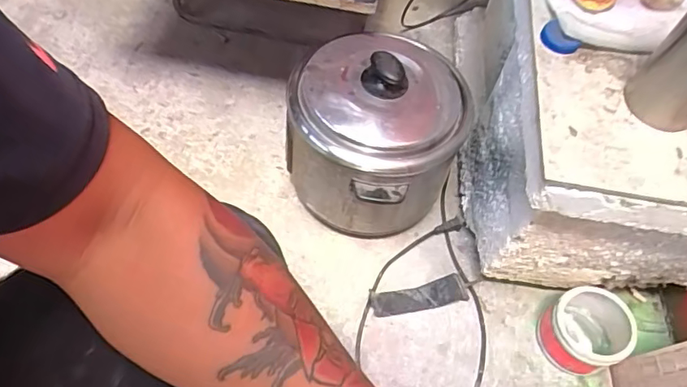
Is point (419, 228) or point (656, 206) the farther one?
point (419, 228)

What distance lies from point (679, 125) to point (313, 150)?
0.407 meters

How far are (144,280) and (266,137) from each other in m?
0.679

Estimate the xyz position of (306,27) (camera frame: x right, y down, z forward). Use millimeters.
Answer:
(-70, -313, 977)

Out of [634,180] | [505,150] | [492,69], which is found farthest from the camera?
[492,69]

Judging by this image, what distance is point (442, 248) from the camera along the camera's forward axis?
81.9 centimetres

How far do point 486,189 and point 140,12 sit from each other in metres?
0.762

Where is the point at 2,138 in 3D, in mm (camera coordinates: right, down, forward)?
(-127, -21, 194)

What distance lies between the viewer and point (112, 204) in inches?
9.58

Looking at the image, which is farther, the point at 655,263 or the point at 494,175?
the point at 494,175

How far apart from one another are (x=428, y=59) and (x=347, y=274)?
1.128 feet

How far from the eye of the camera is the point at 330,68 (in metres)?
0.715

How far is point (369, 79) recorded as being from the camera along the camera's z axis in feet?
2.243

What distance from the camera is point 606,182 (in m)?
0.496

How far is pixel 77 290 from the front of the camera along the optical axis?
258 mm

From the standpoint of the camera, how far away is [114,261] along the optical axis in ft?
0.808

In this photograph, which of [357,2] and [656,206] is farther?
[357,2]

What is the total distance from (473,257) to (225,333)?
0.620 metres

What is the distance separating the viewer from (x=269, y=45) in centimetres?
105.7

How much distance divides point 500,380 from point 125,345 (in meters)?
0.586

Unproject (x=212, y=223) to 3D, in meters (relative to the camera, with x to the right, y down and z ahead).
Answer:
(-0.066, 0.015, 0.259)

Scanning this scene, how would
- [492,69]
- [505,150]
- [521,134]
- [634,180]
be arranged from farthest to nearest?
1. [492,69]
2. [505,150]
3. [521,134]
4. [634,180]

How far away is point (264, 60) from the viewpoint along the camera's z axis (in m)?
1.045
